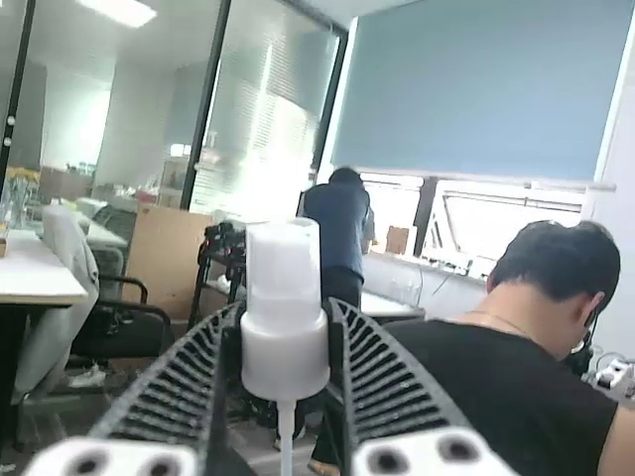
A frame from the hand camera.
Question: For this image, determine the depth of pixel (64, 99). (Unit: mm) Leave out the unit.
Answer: 2321

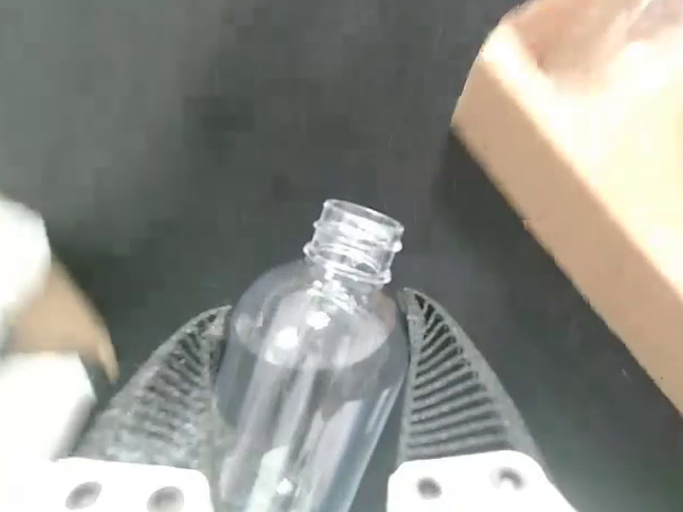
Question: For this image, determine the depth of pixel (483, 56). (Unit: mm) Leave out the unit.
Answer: 154

